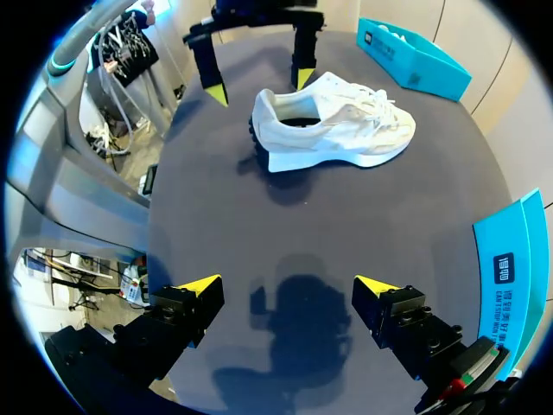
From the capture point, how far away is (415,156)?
11.01 inches

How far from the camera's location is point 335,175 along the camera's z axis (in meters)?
0.278

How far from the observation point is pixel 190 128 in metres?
0.348

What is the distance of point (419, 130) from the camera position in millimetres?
301

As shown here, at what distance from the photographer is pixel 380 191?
0.264 meters

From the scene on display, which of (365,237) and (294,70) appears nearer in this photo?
(294,70)

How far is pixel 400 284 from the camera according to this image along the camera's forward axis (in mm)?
218

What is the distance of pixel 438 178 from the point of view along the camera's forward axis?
0.263 meters

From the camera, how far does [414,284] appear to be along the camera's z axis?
0.703ft

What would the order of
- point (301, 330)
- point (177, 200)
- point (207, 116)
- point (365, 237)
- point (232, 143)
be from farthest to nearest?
point (207, 116) > point (232, 143) > point (177, 200) > point (365, 237) > point (301, 330)

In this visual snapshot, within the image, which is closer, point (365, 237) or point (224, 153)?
point (365, 237)

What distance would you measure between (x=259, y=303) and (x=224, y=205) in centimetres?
16.0

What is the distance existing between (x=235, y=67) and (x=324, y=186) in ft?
1.656

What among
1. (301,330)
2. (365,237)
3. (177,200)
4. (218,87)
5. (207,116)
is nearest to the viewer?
(218,87)

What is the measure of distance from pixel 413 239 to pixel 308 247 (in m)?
0.169

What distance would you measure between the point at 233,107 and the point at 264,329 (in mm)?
437

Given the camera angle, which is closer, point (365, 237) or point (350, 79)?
point (365, 237)

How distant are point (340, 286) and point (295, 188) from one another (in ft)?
0.522

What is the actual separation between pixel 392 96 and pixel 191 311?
21.18 inches

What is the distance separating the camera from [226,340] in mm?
212

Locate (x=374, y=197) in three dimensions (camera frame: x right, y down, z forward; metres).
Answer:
(0.134, -0.024, 0.262)

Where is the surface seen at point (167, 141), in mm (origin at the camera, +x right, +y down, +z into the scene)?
(-296, -174, 346)

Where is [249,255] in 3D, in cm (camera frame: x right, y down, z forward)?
(-5.6, 6.1, 25.1)
